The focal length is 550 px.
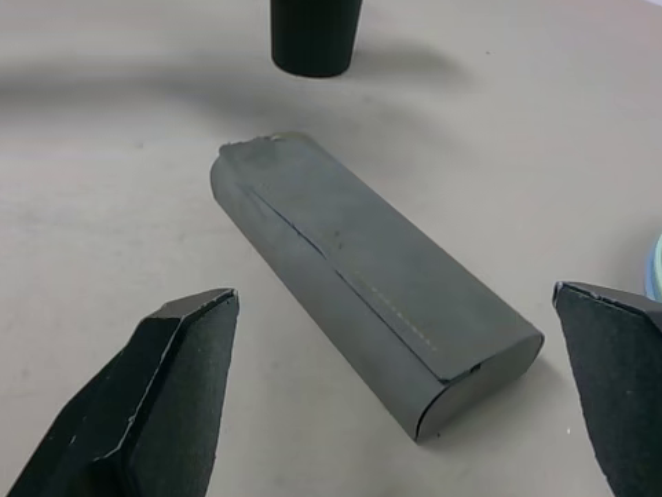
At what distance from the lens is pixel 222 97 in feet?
1.175

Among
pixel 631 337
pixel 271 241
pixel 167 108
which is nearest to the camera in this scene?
pixel 631 337

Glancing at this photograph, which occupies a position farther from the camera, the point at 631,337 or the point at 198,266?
the point at 198,266

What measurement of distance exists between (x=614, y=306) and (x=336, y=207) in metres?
0.155

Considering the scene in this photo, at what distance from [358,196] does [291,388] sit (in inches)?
3.62

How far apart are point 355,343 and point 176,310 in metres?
0.111

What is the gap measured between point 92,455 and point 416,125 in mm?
329

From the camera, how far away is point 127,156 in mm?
290

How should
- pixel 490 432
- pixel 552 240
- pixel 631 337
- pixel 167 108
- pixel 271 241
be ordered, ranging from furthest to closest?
1. pixel 167 108
2. pixel 552 240
3. pixel 271 241
4. pixel 490 432
5. pixel 631 337

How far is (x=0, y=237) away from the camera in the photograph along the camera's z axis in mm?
227

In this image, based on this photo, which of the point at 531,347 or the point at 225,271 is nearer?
the point at 531,347

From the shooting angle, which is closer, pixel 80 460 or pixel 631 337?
pixel 80 460

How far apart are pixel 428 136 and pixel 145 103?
179mm

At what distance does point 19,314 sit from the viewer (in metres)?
0.198

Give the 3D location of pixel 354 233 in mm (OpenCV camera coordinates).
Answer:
(9, -6, 216)

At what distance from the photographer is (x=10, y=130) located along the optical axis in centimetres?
29.3

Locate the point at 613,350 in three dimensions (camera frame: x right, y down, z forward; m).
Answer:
(0.043, 0.016, 0.083)

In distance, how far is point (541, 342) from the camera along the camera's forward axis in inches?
7.55

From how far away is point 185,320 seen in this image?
0.263 ft

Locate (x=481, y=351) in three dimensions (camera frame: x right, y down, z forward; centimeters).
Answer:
(4.7, 3.3, 17.1)

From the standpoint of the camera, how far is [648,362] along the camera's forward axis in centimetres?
7.4

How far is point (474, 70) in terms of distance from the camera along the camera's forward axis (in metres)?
0.451
